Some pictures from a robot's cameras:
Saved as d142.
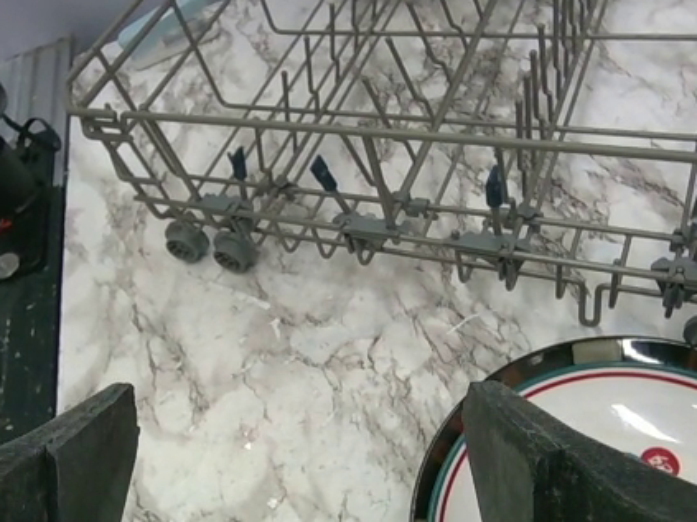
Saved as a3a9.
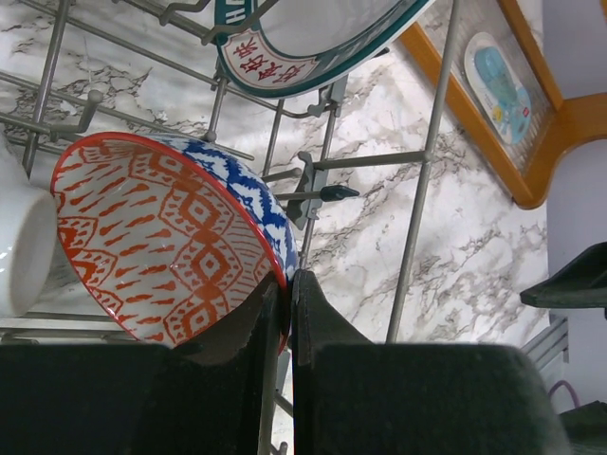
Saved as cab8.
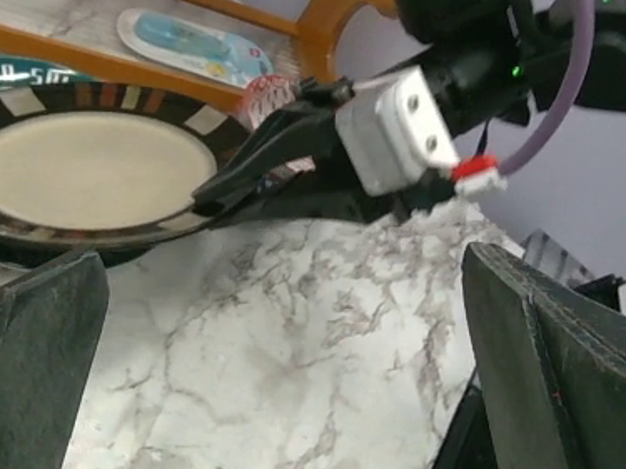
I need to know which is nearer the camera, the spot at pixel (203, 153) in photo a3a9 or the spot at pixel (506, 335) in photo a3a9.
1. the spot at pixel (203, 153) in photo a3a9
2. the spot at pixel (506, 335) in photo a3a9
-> 1
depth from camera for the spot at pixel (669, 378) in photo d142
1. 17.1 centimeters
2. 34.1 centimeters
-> 2
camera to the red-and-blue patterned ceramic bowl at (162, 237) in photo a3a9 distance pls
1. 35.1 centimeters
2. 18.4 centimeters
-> 2
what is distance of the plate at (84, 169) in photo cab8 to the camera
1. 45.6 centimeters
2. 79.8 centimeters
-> 1
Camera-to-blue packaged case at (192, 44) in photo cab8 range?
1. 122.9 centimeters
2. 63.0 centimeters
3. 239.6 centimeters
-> 2
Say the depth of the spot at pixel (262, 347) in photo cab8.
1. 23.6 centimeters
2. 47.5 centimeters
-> 2
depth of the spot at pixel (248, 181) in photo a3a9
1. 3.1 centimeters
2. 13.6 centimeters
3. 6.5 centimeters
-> 2
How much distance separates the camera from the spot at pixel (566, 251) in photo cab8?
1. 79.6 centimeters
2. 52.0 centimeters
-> 1
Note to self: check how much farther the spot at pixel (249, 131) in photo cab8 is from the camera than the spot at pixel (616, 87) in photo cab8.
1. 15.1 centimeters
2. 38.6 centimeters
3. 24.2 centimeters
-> 1
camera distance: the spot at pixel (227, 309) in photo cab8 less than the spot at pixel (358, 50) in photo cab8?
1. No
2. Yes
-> 2
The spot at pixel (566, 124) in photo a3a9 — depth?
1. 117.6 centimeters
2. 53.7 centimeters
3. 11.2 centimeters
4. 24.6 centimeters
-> 2
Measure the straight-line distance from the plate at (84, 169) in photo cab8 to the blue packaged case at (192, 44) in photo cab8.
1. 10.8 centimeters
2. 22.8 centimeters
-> 2
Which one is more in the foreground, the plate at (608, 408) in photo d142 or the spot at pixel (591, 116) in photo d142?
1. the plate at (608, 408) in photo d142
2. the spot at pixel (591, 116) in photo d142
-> 1
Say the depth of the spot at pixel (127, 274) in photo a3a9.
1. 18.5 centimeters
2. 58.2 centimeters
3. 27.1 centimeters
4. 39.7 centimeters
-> 1
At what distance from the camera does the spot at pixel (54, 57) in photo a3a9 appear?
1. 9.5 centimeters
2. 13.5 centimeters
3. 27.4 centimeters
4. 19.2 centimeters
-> 4
